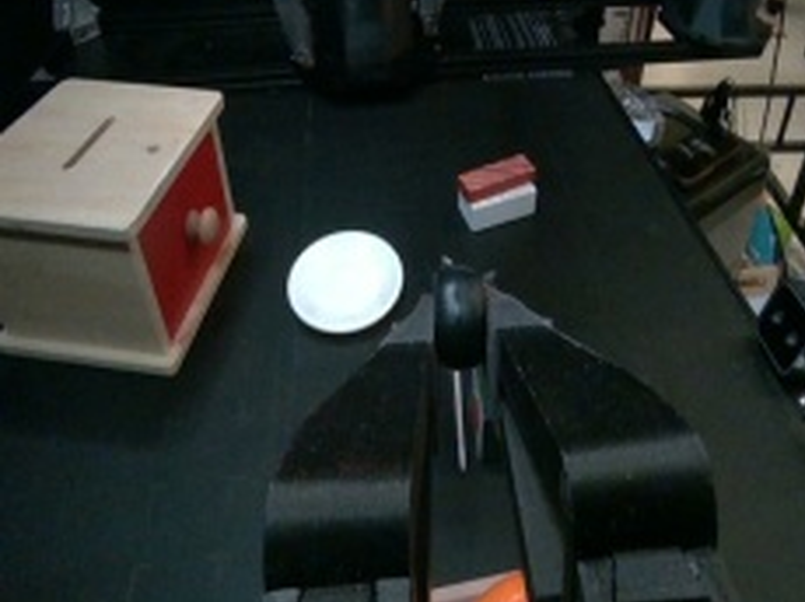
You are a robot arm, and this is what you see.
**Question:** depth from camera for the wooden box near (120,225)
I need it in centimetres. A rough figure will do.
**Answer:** roughly 35 centimetres

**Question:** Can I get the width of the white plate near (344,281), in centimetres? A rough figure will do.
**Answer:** roughly 10 centimetres

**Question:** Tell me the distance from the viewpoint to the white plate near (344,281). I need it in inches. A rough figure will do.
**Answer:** roughly 19 inches

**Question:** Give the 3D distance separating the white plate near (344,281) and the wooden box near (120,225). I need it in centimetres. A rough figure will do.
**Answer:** roughly 18 centimetres

